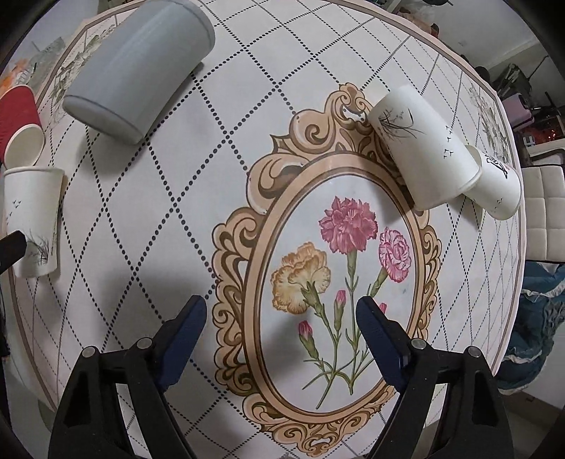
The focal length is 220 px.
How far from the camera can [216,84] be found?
14.3 centimetres

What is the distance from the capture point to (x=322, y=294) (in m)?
0.161

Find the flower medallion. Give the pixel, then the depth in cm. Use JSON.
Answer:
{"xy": [339, 268], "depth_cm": 16.2}

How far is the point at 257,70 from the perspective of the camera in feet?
0.486

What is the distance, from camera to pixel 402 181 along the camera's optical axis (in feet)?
0.561

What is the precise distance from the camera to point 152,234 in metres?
0.141

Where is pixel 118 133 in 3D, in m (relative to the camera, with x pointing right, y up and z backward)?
(-0.115, 0.075, -0.108)

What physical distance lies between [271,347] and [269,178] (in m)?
0.129

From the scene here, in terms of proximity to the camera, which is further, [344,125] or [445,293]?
[445,293]

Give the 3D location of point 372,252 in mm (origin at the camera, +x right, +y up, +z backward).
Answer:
(74, -11, -165)

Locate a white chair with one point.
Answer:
(544, 212)

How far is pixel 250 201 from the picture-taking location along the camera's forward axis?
15.2 centimetres

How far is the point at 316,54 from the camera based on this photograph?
15.6 cm

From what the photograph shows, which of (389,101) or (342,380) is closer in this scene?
(389,101)

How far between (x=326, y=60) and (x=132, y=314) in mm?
290

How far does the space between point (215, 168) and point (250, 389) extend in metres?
0.182

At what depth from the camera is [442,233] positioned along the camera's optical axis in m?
0.180

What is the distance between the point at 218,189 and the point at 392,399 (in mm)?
285

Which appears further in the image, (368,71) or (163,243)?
(368,71)
